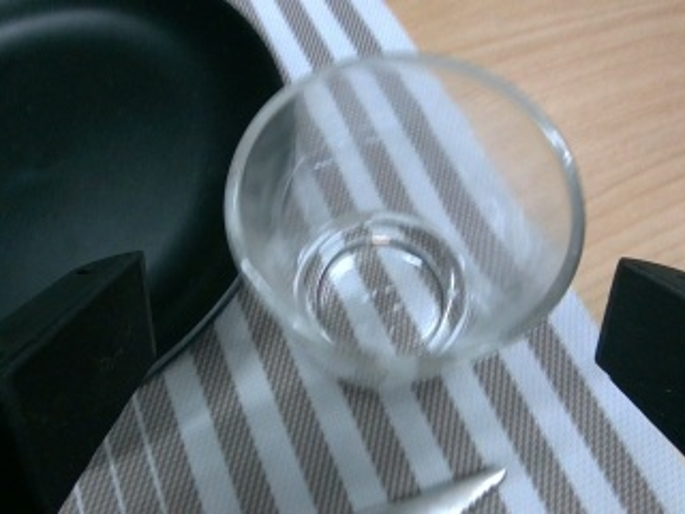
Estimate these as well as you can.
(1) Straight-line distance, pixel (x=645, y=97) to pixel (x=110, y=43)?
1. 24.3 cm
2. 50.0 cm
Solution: 1.
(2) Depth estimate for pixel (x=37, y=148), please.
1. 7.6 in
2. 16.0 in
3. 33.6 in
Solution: 1.
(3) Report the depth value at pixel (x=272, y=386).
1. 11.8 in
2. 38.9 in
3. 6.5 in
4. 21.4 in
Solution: 3.
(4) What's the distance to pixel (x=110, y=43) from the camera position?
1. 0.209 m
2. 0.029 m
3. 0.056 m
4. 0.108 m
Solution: 1.
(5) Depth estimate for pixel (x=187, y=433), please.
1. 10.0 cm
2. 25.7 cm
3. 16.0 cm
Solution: 3.
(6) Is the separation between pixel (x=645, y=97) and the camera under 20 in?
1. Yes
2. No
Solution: 1.
